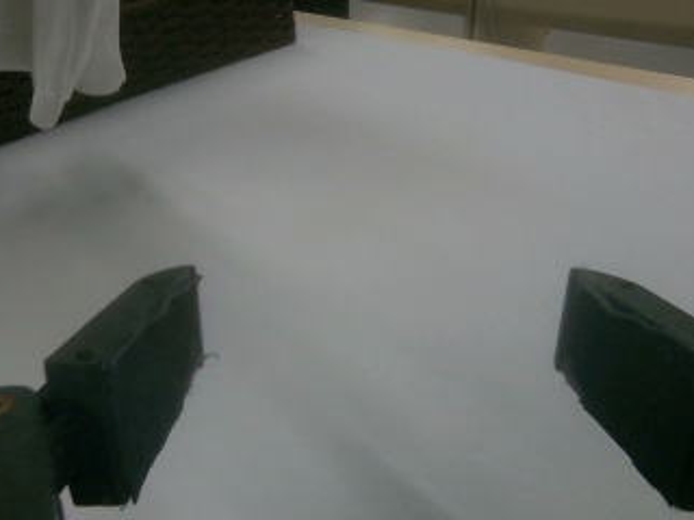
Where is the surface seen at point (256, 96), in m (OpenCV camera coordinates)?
(-0.077, -0.139, 0.397)

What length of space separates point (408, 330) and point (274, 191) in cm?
13.4

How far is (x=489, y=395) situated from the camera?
16.4 centimetres

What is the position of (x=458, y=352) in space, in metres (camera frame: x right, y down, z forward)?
(0.042, 0.035, 0.179)

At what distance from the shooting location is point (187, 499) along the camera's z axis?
0.142 meters

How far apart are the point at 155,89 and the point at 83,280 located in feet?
0.850

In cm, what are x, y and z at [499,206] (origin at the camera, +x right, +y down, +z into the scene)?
(8.0, -2.8, 24.8)

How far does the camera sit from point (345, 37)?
0.506m

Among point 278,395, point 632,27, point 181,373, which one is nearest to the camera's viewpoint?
point 181,373

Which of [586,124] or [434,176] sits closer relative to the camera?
[434,176]

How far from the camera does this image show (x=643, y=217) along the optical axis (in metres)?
0.235

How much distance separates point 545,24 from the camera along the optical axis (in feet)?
5.188

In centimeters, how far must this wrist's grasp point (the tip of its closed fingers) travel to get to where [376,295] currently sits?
9.2

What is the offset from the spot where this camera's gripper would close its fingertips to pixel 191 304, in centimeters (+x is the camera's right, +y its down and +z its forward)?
(-3.6, 0.0, -2.1)

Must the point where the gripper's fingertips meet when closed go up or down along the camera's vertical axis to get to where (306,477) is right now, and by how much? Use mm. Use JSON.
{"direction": "down", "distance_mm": 59}

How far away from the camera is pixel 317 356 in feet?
0.595

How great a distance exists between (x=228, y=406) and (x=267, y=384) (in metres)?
0.016

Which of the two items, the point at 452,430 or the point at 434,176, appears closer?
the point at 452,430

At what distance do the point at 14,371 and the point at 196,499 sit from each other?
0.106 metres

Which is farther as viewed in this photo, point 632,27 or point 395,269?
point 632,27

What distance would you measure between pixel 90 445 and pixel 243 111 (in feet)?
1.131

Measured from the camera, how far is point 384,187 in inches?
10.70

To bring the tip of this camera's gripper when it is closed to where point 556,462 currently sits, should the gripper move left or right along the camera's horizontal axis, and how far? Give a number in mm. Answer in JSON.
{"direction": "right", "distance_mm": 58}

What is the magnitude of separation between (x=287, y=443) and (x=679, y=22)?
169.1cm

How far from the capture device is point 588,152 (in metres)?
0.285

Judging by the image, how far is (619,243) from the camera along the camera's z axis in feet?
0.723

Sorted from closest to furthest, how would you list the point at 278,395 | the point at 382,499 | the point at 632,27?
the point at 382,499 < the point at 278,395 < the point at 632,27
